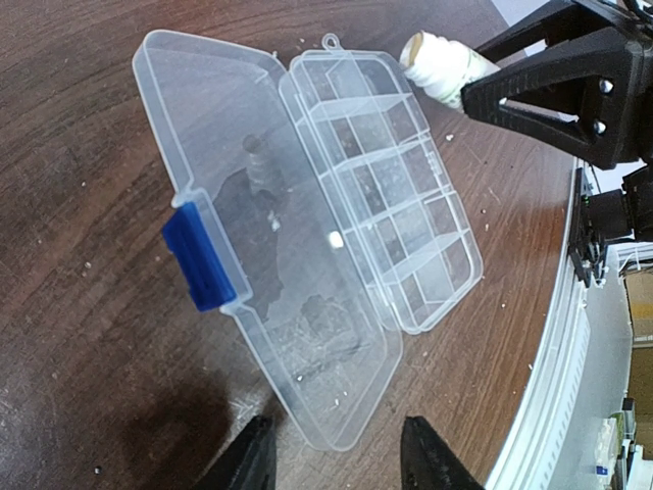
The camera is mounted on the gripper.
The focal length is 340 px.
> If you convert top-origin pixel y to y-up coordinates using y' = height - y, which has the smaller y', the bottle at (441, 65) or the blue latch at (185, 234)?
the blue latch
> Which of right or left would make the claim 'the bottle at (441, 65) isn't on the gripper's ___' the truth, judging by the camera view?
left
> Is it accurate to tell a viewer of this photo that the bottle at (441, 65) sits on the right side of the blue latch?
yes
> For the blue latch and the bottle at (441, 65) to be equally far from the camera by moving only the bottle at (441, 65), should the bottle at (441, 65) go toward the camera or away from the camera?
toward the camera
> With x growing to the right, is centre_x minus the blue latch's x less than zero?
no
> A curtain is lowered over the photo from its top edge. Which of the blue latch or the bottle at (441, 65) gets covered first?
the bottle
